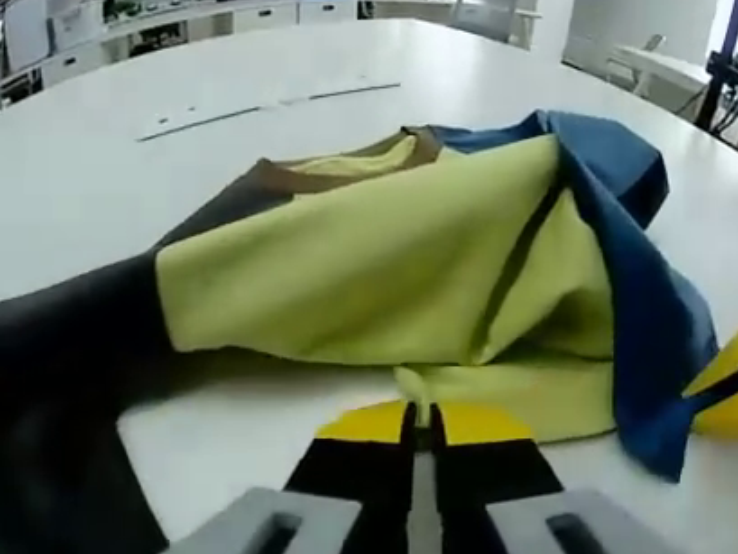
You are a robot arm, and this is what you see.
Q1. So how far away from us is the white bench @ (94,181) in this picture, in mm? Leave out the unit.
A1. 248

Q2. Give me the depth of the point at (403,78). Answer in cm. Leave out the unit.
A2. 42.5

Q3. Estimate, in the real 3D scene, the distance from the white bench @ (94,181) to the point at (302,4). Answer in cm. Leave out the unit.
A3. 220.1

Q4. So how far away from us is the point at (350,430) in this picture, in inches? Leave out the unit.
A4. 3.8

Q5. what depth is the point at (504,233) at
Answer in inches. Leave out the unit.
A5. 5.2

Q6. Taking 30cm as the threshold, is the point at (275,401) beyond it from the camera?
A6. No.

